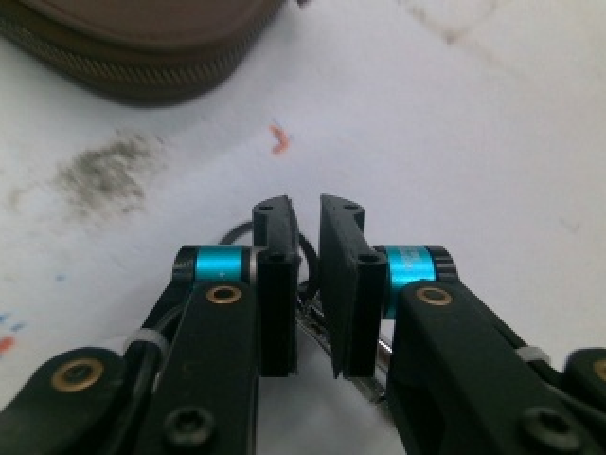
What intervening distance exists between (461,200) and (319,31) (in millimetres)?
84

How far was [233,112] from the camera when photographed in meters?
0.14

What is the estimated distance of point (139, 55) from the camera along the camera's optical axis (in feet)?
0.36

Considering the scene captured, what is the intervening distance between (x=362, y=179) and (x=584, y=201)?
8.3 cm

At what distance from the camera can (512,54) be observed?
7.10 inches

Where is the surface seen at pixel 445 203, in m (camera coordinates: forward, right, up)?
(0.141, 0.047, 0.008)

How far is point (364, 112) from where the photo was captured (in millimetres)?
150

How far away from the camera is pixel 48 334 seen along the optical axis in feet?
0.32

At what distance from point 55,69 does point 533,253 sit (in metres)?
0.17

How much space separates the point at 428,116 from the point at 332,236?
0.09m

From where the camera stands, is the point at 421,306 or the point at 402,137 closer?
the point at 421,306

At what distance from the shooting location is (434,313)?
7.1cm

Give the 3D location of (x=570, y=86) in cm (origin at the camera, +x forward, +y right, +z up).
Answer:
(18.0, 11.1, 5.9)

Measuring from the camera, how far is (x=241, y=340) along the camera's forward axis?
6.1 cm

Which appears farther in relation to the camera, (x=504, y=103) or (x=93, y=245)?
(x=504, y=103)

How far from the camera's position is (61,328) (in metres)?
0.10

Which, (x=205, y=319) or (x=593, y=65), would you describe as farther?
(x=593, y=65)
